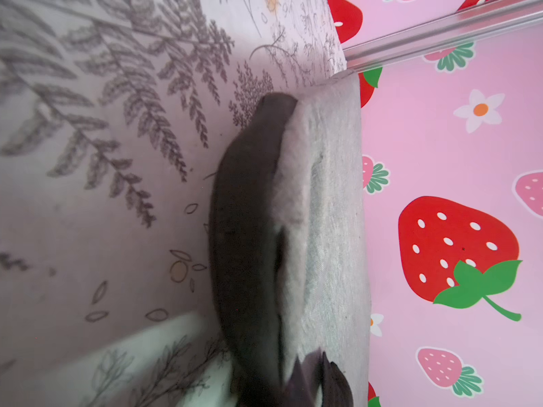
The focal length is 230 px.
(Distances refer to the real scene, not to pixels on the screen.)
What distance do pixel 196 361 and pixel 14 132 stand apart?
0.081 meters

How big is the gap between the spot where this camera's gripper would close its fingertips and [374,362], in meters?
0.481

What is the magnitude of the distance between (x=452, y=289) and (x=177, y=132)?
1.604 feet

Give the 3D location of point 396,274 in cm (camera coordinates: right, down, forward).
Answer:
(23.9, 12.9, 42.4)

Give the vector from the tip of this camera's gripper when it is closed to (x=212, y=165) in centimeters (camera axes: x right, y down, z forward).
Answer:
(-2.6, -6.8, 0.1)

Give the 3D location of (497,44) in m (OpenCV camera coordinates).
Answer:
(0.357, -0.234, 0.359)

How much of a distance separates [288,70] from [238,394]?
0.186 metres

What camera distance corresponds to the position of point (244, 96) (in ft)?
0.380

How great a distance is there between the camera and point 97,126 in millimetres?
59

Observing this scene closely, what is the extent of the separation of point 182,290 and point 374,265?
0.443 meters

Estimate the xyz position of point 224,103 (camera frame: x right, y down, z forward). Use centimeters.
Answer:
(-2.1, -4.1, 10.2)

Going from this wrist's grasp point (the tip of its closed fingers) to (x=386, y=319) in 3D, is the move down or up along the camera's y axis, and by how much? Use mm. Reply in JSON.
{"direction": "down", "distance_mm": 161}

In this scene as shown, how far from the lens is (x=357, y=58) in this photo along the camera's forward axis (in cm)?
42.8

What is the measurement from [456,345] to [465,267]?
13.1 cm

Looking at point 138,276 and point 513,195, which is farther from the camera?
point 513,195

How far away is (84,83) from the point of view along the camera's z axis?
0.186 feet

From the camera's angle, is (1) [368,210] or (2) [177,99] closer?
(2) [177,99]

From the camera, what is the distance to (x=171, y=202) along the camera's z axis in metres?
0.077

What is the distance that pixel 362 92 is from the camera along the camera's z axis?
0.450m

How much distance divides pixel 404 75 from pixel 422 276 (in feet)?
1.138

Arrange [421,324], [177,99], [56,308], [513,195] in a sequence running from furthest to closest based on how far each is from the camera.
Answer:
[421,324] > [513,195] > [177,99] > [56,308]

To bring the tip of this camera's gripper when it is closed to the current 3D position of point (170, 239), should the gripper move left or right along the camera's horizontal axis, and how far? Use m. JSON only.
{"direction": "left", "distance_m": 0.035}

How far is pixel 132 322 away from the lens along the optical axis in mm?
64

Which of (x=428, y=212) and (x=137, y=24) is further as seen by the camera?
(x=428, y=212)

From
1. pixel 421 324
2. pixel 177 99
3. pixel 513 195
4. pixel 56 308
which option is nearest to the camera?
pixel 56 308

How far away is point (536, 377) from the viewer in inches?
13.11

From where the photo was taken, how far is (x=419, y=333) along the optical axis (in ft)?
1.337
